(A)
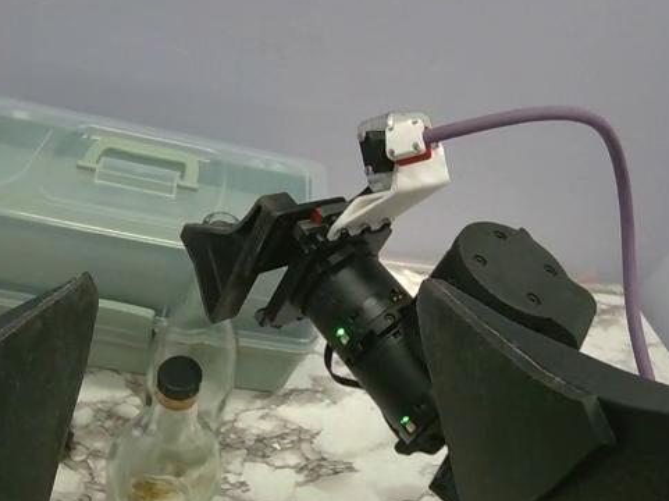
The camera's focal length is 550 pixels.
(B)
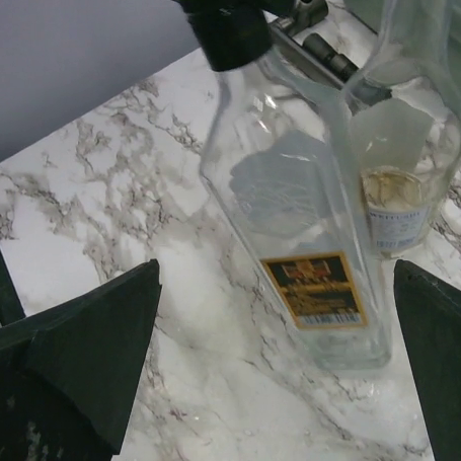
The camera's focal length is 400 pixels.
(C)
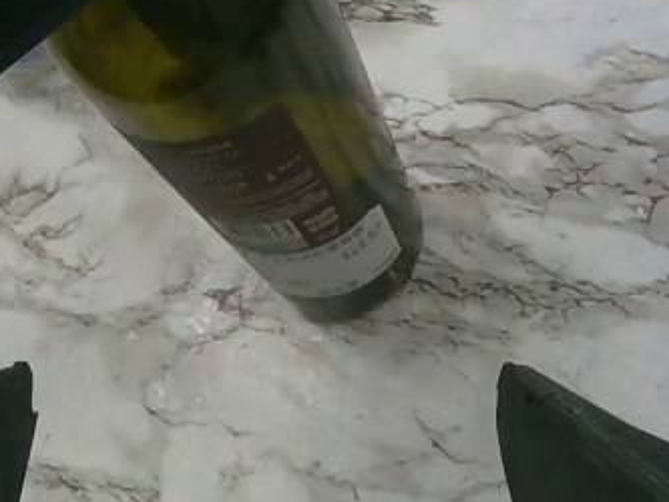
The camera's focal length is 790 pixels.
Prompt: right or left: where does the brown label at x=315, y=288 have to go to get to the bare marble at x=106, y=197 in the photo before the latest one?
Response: Left

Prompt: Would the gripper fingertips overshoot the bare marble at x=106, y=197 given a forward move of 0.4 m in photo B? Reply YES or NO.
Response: YES

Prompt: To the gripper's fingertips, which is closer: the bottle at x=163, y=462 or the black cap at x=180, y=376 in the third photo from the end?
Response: The black cap

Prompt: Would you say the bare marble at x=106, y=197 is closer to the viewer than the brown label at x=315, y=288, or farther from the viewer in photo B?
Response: Farther

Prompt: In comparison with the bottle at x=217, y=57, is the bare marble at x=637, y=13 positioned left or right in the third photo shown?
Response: Right

